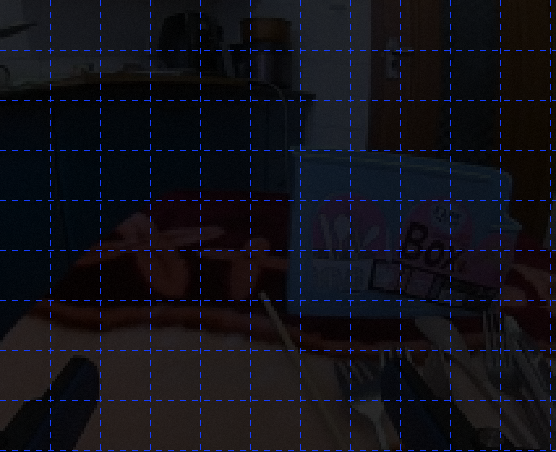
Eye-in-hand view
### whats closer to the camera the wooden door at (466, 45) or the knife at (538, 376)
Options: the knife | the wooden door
the knife

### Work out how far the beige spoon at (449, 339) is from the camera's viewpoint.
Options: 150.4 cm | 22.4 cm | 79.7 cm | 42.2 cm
22.4 cm

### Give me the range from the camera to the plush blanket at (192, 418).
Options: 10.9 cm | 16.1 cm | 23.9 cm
16.1 cm

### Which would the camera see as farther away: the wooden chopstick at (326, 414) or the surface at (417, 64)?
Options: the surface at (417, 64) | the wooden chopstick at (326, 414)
the surface at (417, 64)

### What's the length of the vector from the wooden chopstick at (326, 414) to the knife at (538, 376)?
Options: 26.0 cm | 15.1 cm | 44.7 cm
15.1 cm

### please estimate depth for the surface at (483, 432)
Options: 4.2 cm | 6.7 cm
6.7 cm

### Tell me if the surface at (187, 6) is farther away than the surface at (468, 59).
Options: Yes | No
Yes

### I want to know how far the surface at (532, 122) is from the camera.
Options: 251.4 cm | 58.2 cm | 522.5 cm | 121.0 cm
121.0 cm

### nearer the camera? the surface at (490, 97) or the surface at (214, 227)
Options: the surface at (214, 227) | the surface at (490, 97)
the surface at (214, 227)

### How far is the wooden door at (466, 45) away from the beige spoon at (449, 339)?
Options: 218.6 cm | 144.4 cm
144.4 cm

